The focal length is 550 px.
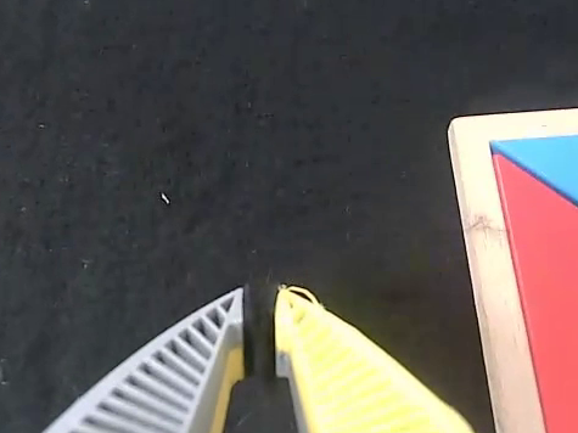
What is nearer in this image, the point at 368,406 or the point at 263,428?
the point at 368,406

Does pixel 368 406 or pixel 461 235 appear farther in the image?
pixel 461 235

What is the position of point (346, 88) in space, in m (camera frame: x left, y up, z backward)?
(-0.020, 0.044, -0.188)

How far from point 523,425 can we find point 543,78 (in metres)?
0.11

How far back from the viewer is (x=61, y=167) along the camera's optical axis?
7.33 inches

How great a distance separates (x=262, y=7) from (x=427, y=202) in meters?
0.10

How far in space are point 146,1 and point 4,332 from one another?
0.13 metres

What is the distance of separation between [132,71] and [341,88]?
0.08 meters

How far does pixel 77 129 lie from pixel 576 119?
0.16 metres

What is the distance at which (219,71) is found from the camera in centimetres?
19.5

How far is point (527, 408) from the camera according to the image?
0.484 ft

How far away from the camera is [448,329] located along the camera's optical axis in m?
0.16

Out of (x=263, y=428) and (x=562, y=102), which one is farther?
(x=562, y=102)

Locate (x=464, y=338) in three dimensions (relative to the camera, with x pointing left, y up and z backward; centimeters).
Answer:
(-4.9, -3.4, -15.7)

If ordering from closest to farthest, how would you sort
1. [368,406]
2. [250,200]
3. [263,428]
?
[368,406] → [263,428] → [250,200]

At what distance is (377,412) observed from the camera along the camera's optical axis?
0.291 ft

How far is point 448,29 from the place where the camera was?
195mm

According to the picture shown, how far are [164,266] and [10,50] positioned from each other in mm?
108

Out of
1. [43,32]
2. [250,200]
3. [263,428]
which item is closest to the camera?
[263,428]

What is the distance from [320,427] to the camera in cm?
8.7

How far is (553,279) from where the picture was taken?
0.16 meters

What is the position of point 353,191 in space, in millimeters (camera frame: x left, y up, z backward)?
(-20, 8, -175)

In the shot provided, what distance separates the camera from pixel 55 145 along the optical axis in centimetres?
18.9
